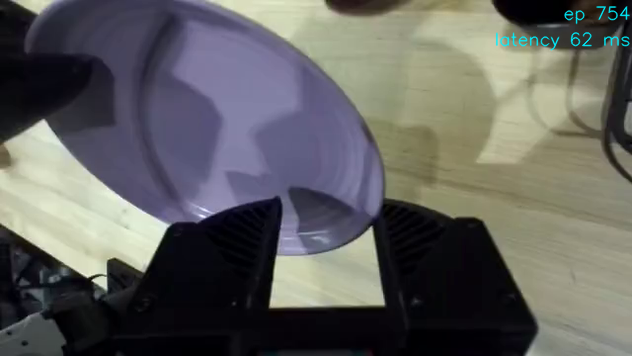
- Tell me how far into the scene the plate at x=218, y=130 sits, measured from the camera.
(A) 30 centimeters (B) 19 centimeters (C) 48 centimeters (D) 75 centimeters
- B
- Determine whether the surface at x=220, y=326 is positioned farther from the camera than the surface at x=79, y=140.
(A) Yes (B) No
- B
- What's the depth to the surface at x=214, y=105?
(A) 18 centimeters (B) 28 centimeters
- A
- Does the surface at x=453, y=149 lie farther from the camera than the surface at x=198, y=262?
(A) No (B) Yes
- B
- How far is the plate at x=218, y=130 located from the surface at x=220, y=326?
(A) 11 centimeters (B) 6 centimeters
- A
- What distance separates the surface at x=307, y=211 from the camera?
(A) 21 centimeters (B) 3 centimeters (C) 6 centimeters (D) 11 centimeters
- A
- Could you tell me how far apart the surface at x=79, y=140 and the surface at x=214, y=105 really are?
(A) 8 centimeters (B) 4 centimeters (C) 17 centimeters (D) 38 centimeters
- A
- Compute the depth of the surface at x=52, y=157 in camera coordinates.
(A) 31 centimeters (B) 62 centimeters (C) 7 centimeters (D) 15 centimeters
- B
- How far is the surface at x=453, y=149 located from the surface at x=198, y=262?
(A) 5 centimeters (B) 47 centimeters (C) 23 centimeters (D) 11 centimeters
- C
